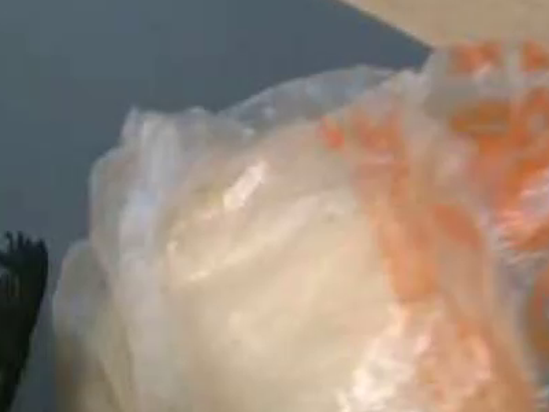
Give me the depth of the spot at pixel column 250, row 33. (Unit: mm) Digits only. 207
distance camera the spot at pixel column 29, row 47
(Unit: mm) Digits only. 192
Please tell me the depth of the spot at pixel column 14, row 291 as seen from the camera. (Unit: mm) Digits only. 115
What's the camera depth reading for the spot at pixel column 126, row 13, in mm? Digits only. 206
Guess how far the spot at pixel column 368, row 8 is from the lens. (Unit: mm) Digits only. 228
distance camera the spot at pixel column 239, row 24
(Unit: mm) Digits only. 209
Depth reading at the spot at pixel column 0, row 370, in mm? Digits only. 108
